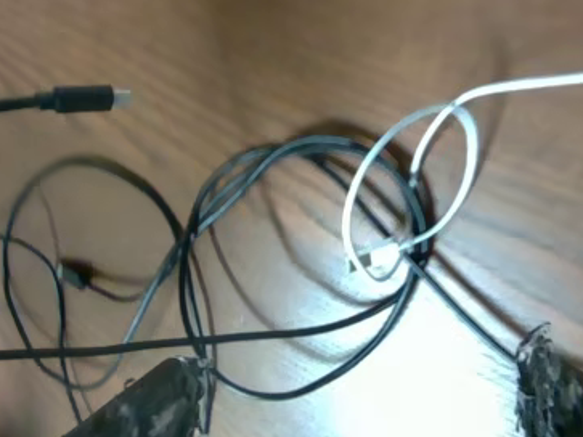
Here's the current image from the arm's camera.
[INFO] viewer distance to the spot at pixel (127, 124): 38.1 cm
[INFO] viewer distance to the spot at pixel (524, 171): 23.9 cm
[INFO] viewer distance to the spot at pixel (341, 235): 30.2 cm
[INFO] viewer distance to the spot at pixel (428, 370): 28.7 cm
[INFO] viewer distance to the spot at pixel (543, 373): 8.3 cm
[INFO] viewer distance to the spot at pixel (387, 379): 30.3 cm
